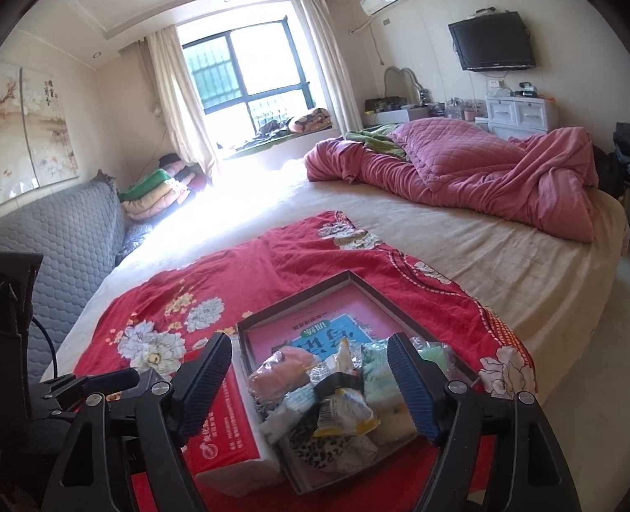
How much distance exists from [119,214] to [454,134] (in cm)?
206.0

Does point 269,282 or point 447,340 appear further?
point 269,282

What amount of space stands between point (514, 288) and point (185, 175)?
2590mm

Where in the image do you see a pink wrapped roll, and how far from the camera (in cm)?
[281, 369], 25.1 cm

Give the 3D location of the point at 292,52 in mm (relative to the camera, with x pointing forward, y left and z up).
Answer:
(2930, 323, 3067)

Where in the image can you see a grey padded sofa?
(47,249)

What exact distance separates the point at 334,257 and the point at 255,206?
728 millimetres

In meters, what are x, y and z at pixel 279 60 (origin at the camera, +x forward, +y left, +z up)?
(2.956, 0.502, 2.909)

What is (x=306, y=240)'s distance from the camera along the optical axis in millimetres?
665

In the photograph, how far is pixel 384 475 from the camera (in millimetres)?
174

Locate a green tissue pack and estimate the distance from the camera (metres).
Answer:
[374,369], 0.231 metres

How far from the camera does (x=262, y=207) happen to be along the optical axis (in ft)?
3.62

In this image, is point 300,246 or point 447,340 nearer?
point 447,340

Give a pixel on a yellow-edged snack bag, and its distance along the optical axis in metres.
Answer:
(343,410), 0.196 metres

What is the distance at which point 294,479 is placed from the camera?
0.587 ft

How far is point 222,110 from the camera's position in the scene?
3.01 meters

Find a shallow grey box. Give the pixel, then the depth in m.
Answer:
(301, 296), 0.444 m

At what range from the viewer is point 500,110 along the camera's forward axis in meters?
1.30

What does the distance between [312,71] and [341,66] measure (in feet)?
1.34

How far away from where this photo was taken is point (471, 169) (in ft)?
2.03

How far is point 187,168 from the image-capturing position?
2.33 metres

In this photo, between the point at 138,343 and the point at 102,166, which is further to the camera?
the point at 102,166
